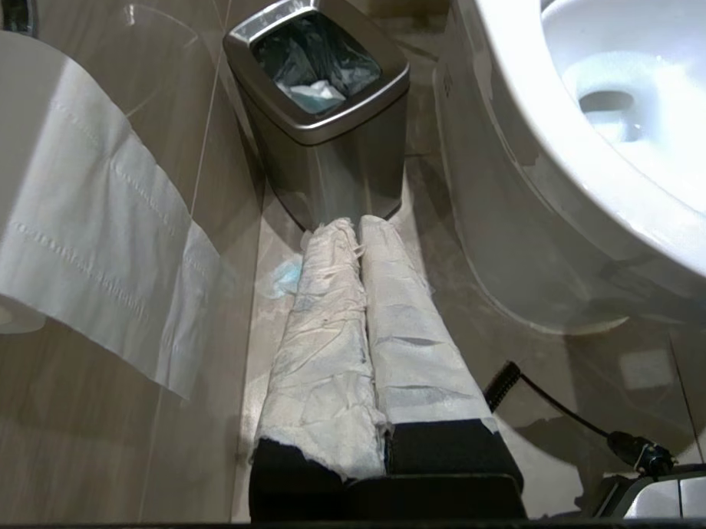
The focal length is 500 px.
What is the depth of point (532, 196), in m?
0.492
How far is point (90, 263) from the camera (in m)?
0.208
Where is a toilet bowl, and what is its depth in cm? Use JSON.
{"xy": [659, 107], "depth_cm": 57.8}
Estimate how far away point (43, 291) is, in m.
0.181
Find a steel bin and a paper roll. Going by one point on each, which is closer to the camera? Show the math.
Steel bin: at (321, 123), depth ≈ 56.9 cm
Paper roll: at (8, 192), depth ≈ 17.1 cm
Compare the depths: 17.1 < 56.9
Answer: paper roll
